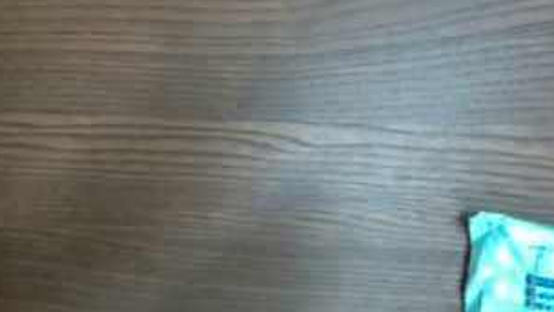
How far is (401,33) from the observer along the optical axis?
14.11 inches

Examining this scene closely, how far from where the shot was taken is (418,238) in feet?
1.168

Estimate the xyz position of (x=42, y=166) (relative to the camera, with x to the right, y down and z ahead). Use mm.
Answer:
(-144, 7, 352)

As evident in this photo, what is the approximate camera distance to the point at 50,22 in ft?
1.163

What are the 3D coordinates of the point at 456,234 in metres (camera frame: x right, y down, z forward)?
(0.103, 0.045, 0.356)

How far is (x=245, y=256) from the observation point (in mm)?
354

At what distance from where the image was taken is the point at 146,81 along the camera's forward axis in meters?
0.355

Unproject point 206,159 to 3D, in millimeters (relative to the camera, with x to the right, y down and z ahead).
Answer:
(-43, 2, 355)

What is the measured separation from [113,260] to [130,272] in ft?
0.041

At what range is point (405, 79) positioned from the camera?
1.174ft

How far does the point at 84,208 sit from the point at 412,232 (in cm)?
19.5

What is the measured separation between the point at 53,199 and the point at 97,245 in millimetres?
39

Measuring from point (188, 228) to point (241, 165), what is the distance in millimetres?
49

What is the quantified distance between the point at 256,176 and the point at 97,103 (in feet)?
0.349

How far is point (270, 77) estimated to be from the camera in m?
0.356

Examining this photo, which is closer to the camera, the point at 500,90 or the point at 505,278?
the point at 505,278

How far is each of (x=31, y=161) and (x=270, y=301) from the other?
0.548ft

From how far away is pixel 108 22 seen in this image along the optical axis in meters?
0.355

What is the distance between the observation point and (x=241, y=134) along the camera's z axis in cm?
35.5
